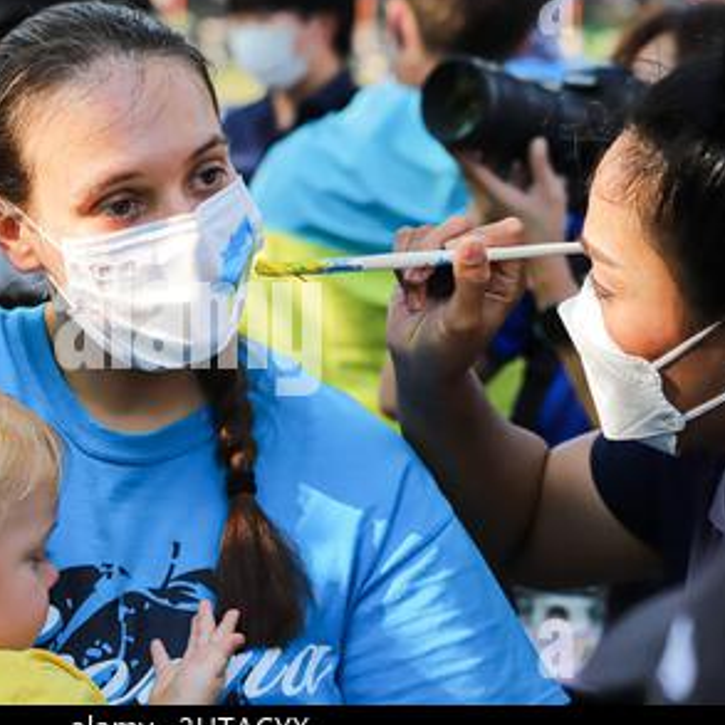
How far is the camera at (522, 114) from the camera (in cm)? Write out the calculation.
Edge pixels: (435, 66), (606, 149)
Real size ~ 29.7 cm
Size in the image = sqrt((606 - 435)**2 + (149 - 66)**2) = 190 px
Focal length ~ 1900 px
Depth = focal length * real size / size in the image = 1900 * 29.7 / 190 = 297.0 cm
